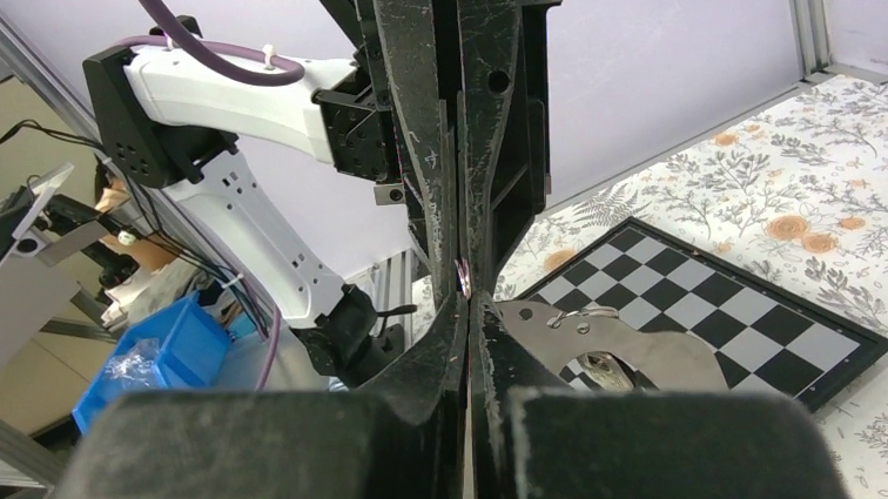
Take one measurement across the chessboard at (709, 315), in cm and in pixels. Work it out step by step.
Real size ≈ 31.1 cm
Opposite edges: (574, 257), (854, 378)
Size in pixels = √((854 − 574)² + (378 − 257)²) = 305 px
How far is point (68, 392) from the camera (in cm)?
265.5
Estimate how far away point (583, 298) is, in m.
0.57
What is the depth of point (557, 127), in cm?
82.5
